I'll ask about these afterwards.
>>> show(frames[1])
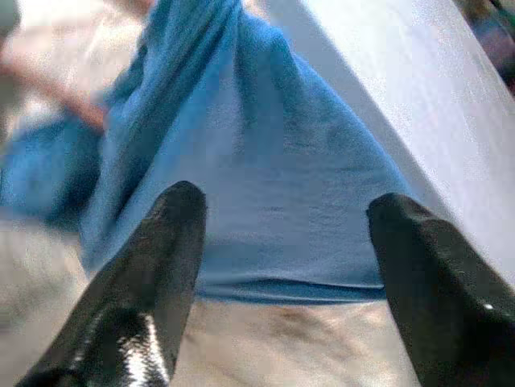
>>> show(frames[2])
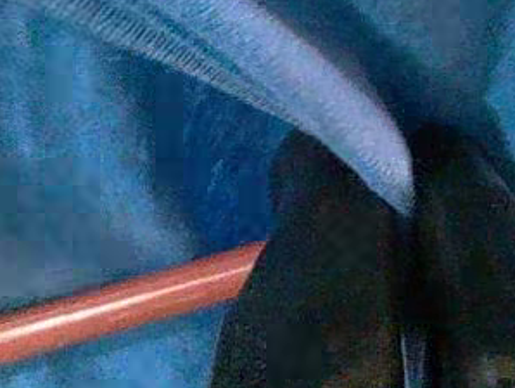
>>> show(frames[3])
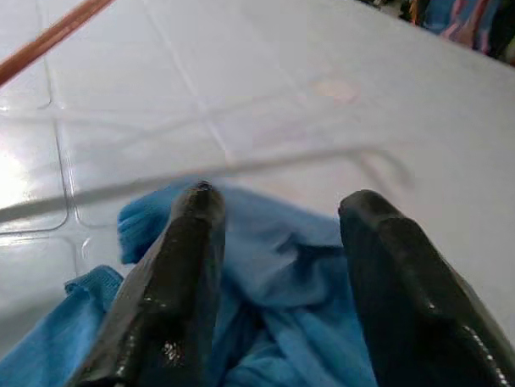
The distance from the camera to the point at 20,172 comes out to 19 cm.
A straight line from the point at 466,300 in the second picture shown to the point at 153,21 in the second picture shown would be 4 cm long.
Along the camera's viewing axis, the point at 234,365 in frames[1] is 87 cm out.
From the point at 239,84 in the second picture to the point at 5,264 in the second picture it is 5 cm.
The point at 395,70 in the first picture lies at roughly 37 cm from the camera.
